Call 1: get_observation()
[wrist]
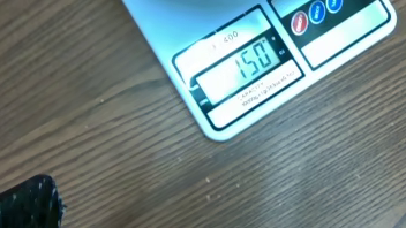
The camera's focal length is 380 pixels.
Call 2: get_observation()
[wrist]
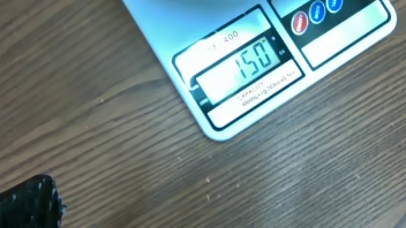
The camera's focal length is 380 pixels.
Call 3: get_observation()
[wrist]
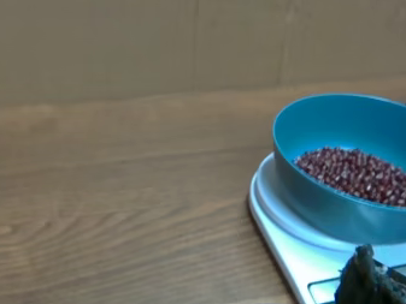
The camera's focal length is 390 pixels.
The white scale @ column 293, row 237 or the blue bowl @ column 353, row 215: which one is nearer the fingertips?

the blue bowl

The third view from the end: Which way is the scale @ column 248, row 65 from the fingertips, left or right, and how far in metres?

right 0.003 m

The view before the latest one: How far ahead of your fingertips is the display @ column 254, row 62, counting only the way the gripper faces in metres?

0.147 m

